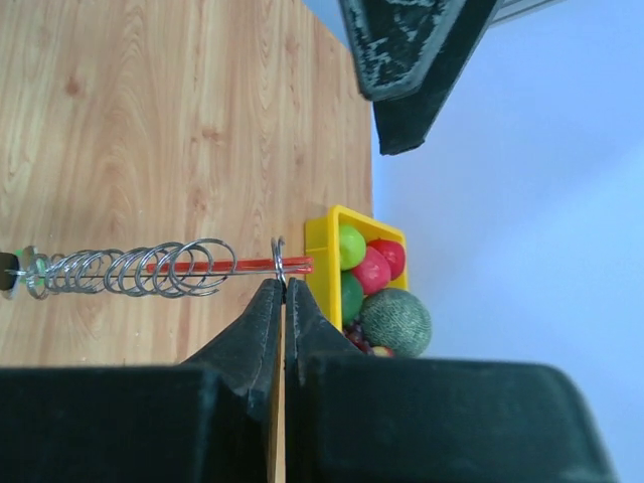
Q: What's the depth of the surface at (489,278) in this frame? (in inches)
A: 29.2 in
Q: Can you tell how far the surface at (509,231) is from the camera? (in inches)
A: 29.2 in
Q: Is the surface at (515,35) more in the foreground than the surface at (61,75)? Reply YES or NO.
A: NO
Q: How far is the surface at (509,231) located from the surface at (489,278)? (in inches)
A: 3.3 in
Q: Please compute the straight-line distance between the surface at (505,138) and the surface at (61,75). (in inches)
A: 27.0 in
